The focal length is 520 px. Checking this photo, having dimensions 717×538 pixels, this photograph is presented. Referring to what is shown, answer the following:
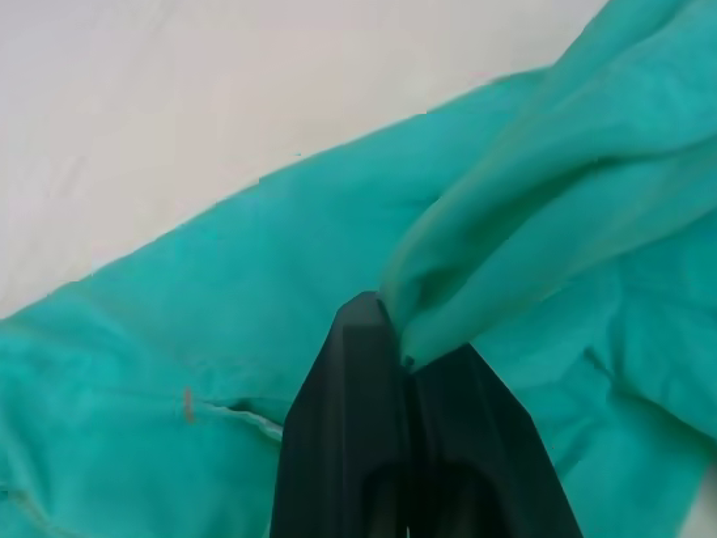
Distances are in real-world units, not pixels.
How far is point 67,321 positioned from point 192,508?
0.282 ft

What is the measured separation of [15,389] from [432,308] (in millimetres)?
176

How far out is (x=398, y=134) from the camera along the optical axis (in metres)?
0.19

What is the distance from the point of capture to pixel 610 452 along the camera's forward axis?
0.13 m

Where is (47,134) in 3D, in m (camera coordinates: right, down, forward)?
(-0.154, -0.067, 0.247)

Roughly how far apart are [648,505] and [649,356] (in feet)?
0.12

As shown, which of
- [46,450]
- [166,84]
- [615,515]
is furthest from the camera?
[166,84]

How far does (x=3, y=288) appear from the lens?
21.1cm

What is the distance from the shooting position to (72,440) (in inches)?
6.80

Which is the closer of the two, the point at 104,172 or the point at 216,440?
the point at 216,440

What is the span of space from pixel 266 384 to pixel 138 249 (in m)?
0.09

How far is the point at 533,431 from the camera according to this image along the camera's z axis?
0.07 m

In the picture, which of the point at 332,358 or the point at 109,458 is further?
the point at 109,458

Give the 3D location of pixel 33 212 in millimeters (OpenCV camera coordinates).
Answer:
(-146, -25, 224)

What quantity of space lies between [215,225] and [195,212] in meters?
0.02

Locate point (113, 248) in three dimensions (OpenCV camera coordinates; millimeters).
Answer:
(-100, -9, 207)

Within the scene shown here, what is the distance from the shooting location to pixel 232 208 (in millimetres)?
196

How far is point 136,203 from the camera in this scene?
21.7 cm

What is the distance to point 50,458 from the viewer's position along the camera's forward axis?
0.562 ft

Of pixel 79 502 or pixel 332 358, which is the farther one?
pixel 79 502

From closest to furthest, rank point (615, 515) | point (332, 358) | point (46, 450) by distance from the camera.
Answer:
1. point (332, 358)
2. point (615, 515)
3. point (46, 450)

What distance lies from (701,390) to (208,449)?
0.14 metres

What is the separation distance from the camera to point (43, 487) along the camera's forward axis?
0.17 meters
